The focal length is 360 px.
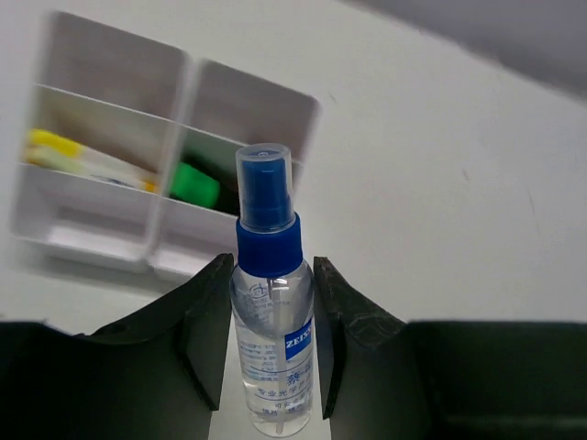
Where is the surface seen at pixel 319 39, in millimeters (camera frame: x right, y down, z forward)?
(44, -246, 478)

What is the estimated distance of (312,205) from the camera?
1.318ft

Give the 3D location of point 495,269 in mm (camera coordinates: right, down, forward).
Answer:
(263, 57, 449)

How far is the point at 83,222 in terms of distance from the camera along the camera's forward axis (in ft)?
1.07

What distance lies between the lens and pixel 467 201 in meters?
0.47

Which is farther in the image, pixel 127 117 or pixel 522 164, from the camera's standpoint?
pixel 522 164

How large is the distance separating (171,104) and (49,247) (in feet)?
0.49

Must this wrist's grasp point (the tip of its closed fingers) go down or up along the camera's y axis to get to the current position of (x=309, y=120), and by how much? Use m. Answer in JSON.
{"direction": "up", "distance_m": 0.098}

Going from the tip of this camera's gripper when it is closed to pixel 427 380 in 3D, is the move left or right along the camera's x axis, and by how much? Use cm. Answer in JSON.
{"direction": "right", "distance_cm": 2.0}

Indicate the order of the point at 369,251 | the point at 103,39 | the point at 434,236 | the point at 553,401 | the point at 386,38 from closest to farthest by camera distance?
the point at 553,401 < the point at 103,39 < the point at 369,251 < the point at 434,236 < the point at 386,38

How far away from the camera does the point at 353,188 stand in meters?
0.42

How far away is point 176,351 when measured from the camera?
2.98 inches

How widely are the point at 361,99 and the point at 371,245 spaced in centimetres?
19.6

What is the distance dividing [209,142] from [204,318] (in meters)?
0.20

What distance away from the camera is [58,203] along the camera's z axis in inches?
12.24

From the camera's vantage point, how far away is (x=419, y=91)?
0.50 meters

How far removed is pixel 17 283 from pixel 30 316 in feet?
0.10

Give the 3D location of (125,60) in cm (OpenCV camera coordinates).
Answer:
(-12.2, -12.3, 27.0)

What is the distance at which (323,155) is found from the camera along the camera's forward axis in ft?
1.40

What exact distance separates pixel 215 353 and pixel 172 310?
32 millimetres

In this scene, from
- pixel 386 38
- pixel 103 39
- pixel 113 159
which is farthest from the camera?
pixel 386 38

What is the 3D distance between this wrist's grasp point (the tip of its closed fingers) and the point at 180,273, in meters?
0.17

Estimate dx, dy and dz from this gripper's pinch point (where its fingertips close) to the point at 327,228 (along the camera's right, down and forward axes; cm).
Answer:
(5.1, -1.1, 25.0)

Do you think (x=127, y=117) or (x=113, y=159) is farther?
(x=113, y=159)

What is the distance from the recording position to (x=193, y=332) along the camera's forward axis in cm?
8.7

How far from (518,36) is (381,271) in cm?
45.0

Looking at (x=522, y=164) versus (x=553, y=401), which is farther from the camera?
(x=522, y=164)
